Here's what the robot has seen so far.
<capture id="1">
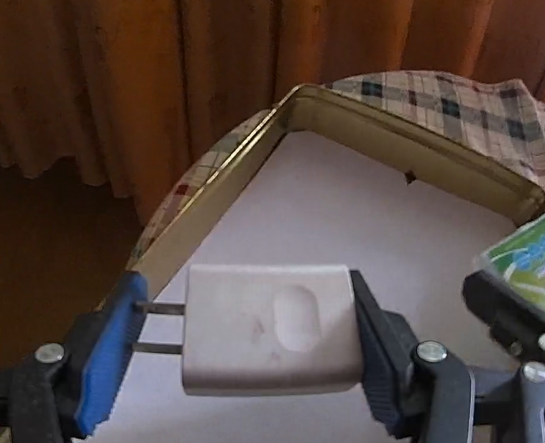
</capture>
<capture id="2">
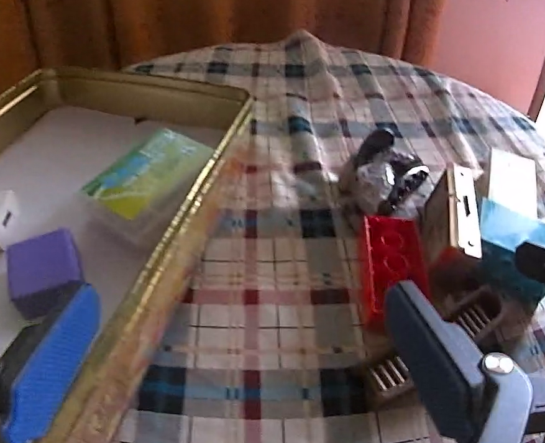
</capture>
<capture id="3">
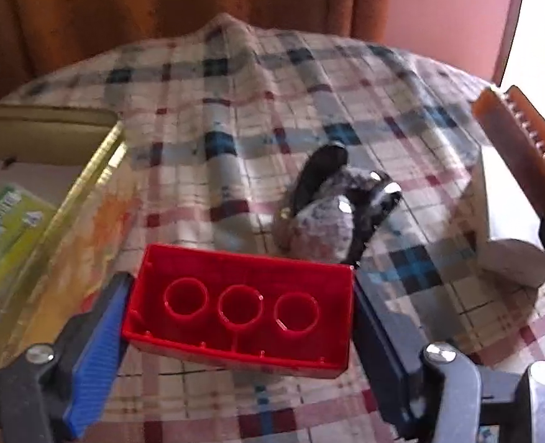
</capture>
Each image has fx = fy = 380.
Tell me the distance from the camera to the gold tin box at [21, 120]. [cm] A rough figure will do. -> 17cm
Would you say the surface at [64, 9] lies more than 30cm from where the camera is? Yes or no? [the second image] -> Yes
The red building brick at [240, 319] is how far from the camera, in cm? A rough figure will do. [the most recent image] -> 11cm
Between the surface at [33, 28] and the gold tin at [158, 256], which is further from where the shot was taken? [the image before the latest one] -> The surface at [33, 28]
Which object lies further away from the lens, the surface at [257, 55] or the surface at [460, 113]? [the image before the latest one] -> The surface at [257, 55]
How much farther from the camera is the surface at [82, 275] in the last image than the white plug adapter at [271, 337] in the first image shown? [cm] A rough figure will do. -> 4cm
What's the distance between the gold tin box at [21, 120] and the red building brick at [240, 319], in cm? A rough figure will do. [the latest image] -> 17cm
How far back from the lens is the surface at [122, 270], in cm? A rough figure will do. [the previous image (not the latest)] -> 19cm
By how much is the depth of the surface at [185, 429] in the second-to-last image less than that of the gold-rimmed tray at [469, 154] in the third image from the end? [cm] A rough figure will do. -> 8cm
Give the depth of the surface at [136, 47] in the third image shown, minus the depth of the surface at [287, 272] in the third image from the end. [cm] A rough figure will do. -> 21cm
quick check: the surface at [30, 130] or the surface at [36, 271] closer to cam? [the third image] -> The surface at [36, 271]
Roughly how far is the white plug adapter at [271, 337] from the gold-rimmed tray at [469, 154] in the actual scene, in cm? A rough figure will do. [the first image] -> 20cm
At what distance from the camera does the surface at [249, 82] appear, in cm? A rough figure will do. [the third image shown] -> 28cm
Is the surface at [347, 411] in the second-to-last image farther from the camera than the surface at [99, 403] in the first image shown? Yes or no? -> Yes
